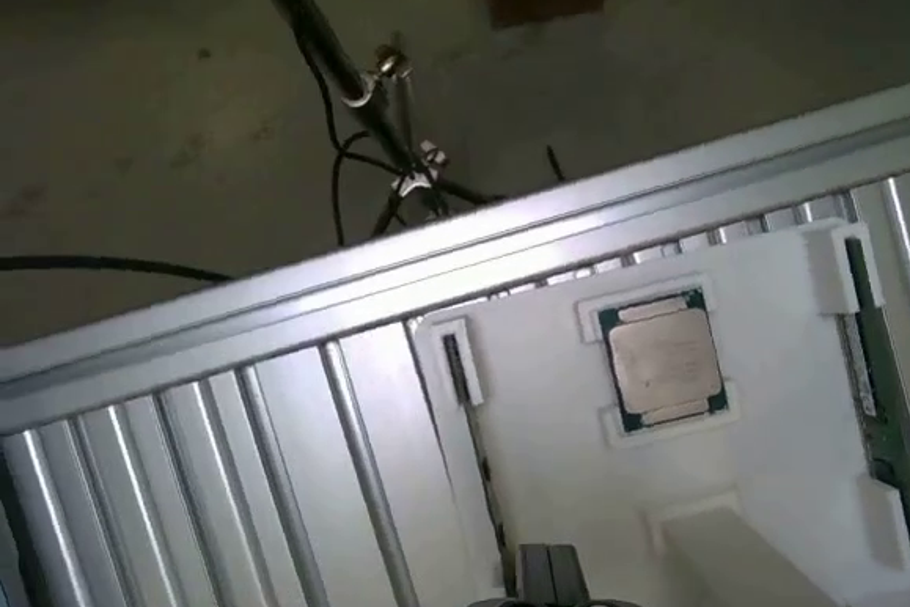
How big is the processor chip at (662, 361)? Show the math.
Physical size ≈ 5.1 cm
Opposite edges: (649, 301), (676, 420)
Size in pixels = sqrt((676 - 649)^2 + (420 - 301)^2) = 122 px
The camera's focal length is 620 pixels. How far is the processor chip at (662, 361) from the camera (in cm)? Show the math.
Distance = focal length * physical size / size in pixels = 620 * 5.1 / 122 = 25.9 cm
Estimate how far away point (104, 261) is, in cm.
40.8
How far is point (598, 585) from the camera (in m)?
0.27
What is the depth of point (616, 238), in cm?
27.3
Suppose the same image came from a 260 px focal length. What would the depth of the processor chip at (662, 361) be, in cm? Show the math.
Distance = focal length * physical size / size in pixels = 260 * 5.1 / 122 = 10.9 cm
